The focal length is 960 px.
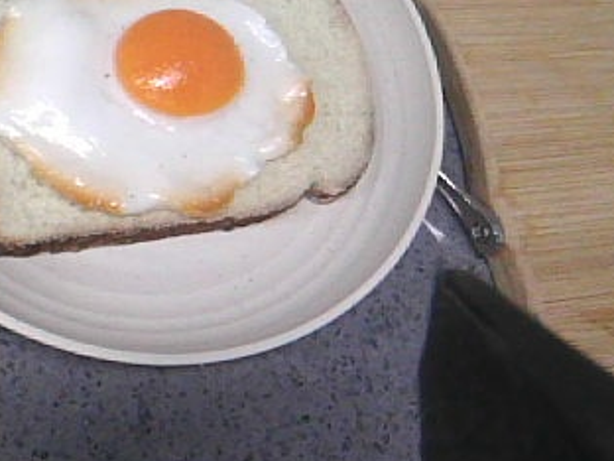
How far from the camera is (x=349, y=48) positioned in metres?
0.334

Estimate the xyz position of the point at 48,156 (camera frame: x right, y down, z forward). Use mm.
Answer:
(-75, -21, 276)

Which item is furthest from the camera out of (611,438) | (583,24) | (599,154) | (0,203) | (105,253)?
(583,24)

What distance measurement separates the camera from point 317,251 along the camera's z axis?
0.313 m

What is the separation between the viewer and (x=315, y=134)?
1.041 feet

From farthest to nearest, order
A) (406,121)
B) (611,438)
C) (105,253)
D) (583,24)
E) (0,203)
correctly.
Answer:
(583,24) > (406,121) > (105,253) > (0,203) > (611,438)

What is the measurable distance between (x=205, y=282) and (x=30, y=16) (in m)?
0.099

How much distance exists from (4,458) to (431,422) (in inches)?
7.17

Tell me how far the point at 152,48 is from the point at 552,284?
0.151 meters

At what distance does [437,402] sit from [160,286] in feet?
0.625

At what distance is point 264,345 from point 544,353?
18.5cm

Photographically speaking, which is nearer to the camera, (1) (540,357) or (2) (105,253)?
(1) (540,357)

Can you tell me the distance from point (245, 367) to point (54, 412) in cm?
5.8

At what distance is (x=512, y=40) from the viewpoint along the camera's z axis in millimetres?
369

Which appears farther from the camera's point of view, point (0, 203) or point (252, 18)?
point (252, 18)

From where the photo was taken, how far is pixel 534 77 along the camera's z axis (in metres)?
0.365

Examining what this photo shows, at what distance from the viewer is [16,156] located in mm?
278

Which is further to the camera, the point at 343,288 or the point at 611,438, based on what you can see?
the point at 343,288

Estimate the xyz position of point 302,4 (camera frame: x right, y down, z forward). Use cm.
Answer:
(-0.1, -7.9, 33.5)

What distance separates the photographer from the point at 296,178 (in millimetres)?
309

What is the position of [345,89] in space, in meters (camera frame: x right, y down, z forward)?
(0.013, -0.048, 0.328)

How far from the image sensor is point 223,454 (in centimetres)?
28.5

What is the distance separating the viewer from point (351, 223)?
12.57 inches
